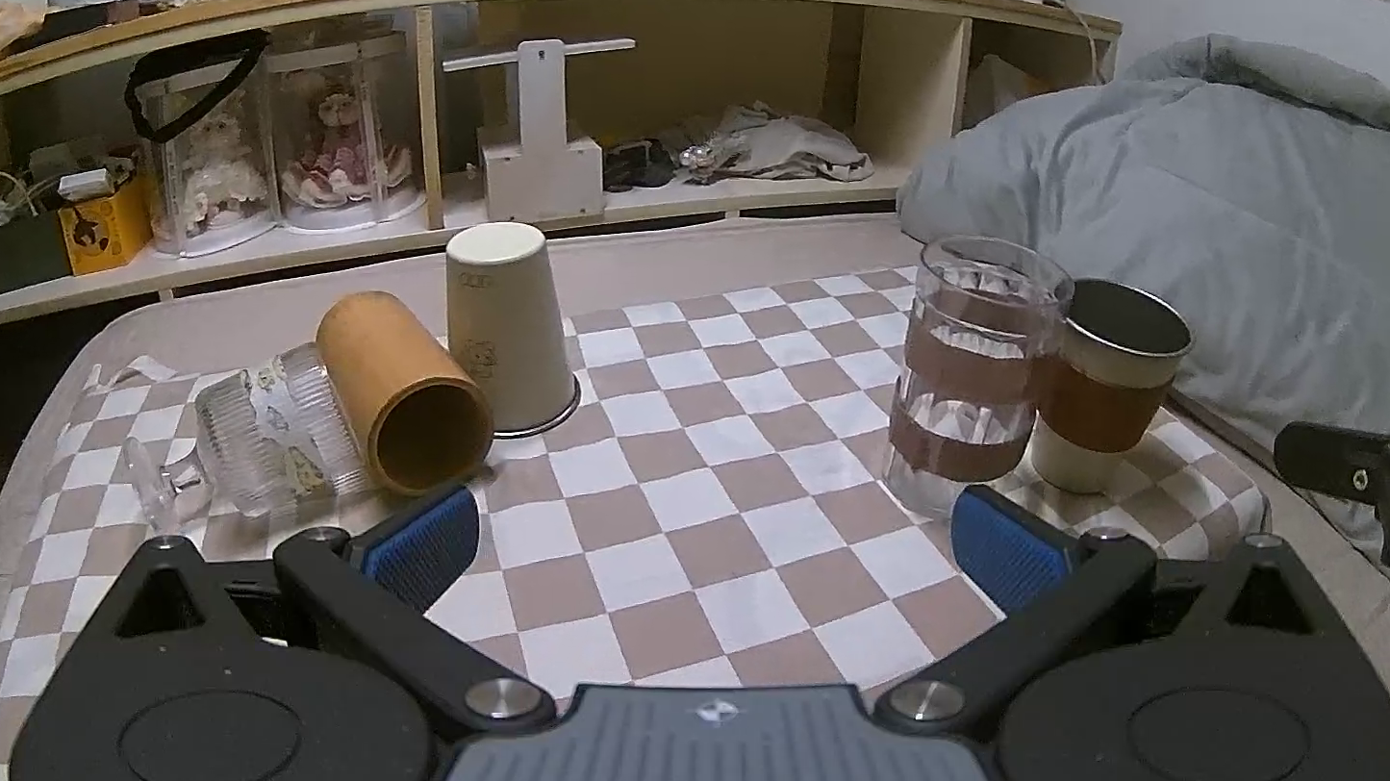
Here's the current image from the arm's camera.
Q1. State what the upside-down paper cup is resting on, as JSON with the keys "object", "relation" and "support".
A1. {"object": "upside-down paper cup", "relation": "on", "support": "checkered cloth"}

Q2. Would the cream paper cup at pixel [511, 338] make it through a 45 millimetres-wide passage? Yes or no?
A2. No

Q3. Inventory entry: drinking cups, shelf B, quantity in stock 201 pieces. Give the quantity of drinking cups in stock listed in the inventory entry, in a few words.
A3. 201 pieces

Q4. Say which is nearer to the lens: the grey duvet at pixel [1247, 217] or the cream paper cup at pixel [511, 338].
A4. The cream paper cup

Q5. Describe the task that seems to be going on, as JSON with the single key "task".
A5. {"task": "handling or arranging cups with a two-fingered gripper"}

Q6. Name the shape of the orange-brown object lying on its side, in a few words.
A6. Hollow cylinder

